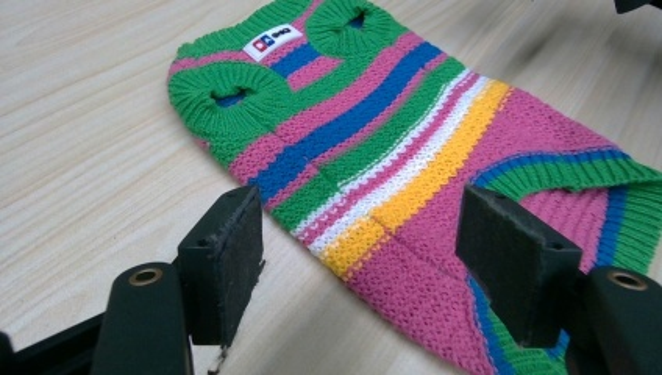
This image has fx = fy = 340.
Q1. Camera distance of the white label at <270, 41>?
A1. ~21.0 centimetres

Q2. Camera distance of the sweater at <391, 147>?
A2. ~18.2 centimetres

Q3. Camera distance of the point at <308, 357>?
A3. ~13.4 centimetres

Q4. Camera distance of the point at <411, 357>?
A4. ~13.7 centimetres

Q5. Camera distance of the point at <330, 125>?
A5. ~18.4 centimetres

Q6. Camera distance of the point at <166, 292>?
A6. ~6.2 centimetres

